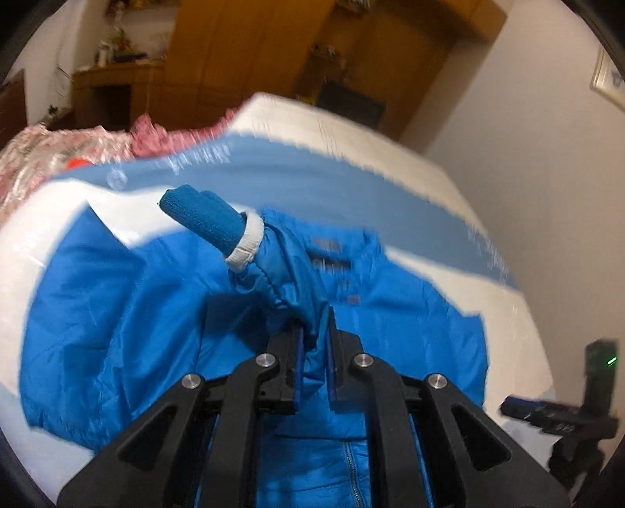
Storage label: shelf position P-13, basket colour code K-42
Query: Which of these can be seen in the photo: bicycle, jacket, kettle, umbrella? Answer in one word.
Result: Jacket
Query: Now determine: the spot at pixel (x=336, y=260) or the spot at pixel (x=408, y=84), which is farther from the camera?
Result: spot at pixel (x=408, y=84)
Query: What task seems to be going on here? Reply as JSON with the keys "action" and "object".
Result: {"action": "folding or arranging", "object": "blue garment"}
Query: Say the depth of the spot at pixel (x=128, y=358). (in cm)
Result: 13.8
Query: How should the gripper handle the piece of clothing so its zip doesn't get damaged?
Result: Grip it by the fabric, away from the zip, and move it gently so nothing snags.
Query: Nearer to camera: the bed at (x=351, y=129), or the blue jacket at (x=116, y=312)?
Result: blue jacket
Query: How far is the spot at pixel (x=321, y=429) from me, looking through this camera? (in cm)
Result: 16.4
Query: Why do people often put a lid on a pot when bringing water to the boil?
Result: A lid keeps the heat and steam in, so the water boils faster and uses less energy.
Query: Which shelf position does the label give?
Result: The label gives shelf position P-13.
